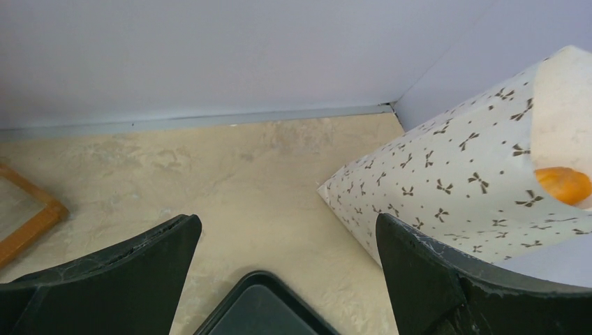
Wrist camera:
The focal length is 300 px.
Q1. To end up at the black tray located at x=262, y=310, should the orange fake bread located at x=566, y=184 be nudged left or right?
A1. left

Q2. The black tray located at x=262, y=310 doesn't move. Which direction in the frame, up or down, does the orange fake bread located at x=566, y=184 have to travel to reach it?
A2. down

